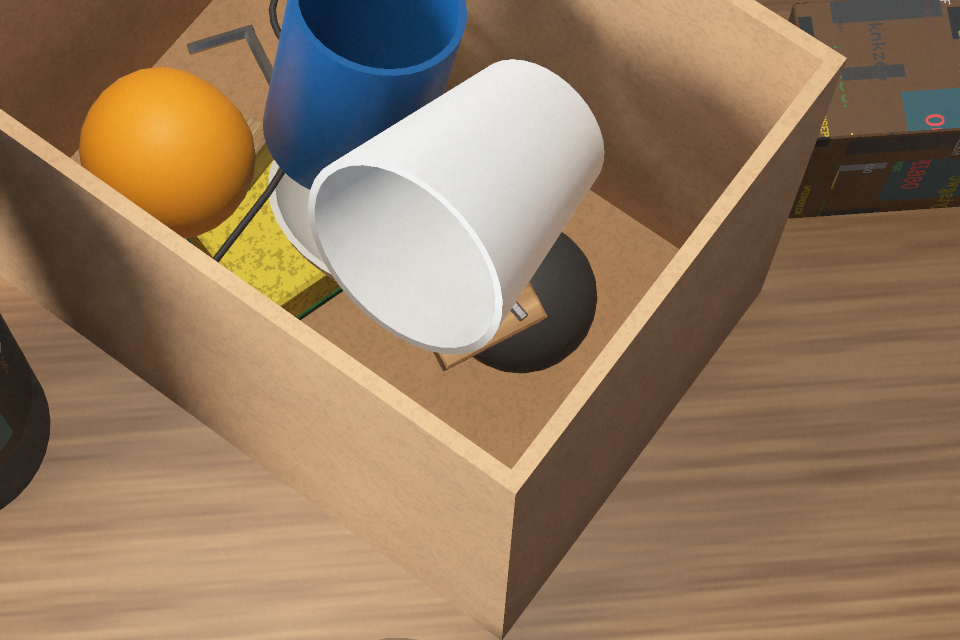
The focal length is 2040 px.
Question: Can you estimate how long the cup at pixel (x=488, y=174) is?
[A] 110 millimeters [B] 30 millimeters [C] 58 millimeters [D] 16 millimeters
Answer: A

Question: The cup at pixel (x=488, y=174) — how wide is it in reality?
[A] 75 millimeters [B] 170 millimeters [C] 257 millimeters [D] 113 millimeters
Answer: A

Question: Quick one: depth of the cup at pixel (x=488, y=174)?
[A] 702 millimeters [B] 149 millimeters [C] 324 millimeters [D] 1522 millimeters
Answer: A

